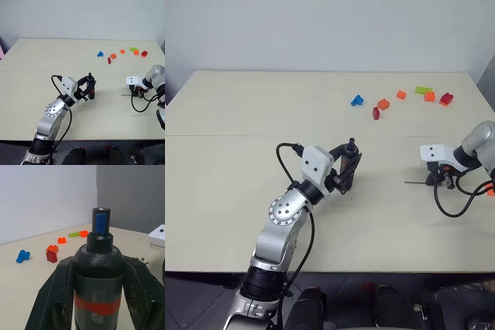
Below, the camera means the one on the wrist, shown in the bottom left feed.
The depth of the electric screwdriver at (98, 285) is 0.08 meters.
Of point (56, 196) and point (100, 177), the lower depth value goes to point (56, 196).
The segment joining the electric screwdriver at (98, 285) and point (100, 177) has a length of 0.86 meters.
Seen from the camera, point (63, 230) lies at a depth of 0.73 meters.
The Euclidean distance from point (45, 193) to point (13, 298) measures 0.52 meters.
